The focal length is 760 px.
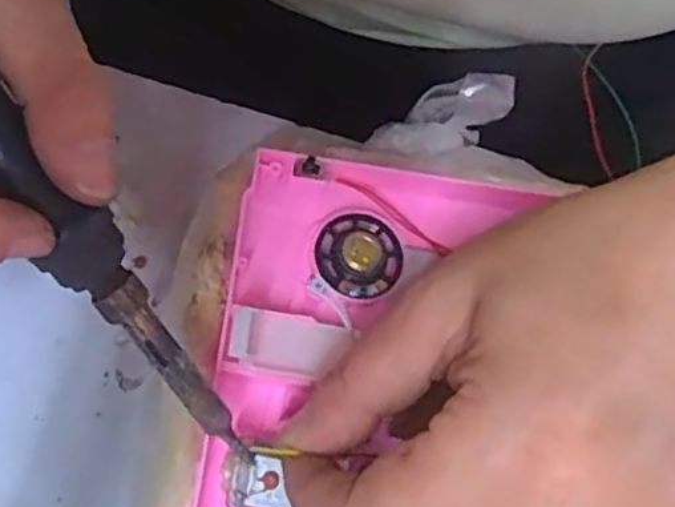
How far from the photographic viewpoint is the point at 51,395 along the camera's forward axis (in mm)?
261

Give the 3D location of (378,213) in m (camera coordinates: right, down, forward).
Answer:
(0.012, -0.014, 0.262)

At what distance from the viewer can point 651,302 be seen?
178 millimetres

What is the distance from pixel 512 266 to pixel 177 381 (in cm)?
8.7

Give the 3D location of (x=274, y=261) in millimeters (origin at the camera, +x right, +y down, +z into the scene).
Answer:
(-22, 2, 256)

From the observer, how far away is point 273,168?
25.2cm

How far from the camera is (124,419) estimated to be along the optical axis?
262 mm

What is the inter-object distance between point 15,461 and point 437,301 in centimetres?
15.5

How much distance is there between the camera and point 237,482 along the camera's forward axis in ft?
0.706

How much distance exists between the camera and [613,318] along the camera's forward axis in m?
0.174

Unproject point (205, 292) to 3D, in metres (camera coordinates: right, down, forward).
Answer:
(-0.042, 0.012, 0.237)

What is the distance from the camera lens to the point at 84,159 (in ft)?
0.544

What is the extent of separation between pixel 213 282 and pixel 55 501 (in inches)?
3.58

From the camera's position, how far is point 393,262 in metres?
0.255

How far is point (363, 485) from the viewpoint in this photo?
0.577ft
